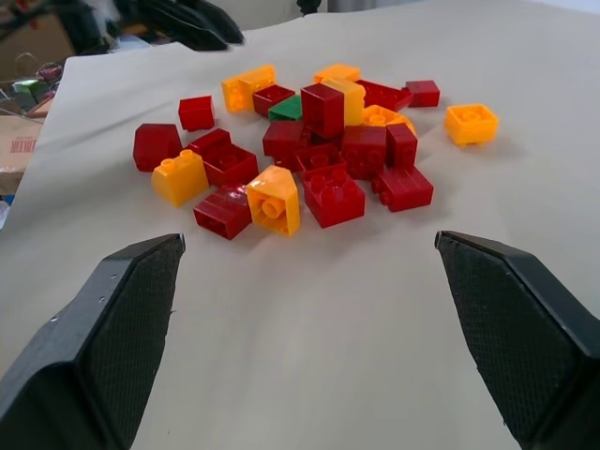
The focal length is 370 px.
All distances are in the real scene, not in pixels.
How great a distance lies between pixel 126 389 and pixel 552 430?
7.5cm

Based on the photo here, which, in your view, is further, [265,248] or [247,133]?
[247,133]

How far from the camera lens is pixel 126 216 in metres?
0.262

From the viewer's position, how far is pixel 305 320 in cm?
18.6

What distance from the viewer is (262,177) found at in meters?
0.233

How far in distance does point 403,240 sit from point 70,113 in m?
0.390

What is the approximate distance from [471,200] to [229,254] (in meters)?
0.163

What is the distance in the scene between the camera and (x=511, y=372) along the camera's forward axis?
2.79 inches

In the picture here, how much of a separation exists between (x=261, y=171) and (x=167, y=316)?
215 mm

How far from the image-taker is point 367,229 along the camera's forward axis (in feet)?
0.765

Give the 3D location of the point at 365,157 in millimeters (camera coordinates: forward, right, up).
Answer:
(260, 50, 46)

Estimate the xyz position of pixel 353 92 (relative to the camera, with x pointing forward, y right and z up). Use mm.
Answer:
(273, 44, 96)

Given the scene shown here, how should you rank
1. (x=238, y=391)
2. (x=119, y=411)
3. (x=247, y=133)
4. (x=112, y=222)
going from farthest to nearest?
(x=247, y=133)
(x=112, y=222)
(x=238, y=391)
(x=119, y=411)

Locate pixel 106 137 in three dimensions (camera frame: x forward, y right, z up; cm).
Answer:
(36.0, -18.3, 8.4)

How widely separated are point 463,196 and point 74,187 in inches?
11.64

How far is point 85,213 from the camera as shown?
268 millimetres

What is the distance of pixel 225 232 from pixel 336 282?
77mm

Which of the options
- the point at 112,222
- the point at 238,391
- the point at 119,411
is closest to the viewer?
the point at 119,411

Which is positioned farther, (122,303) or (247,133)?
(247,133)

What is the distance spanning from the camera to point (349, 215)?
0.777 feet

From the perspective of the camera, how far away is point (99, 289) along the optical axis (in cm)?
6.8

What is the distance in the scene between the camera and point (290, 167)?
271 millimetres

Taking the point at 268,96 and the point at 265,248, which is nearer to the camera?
the point at 265,248
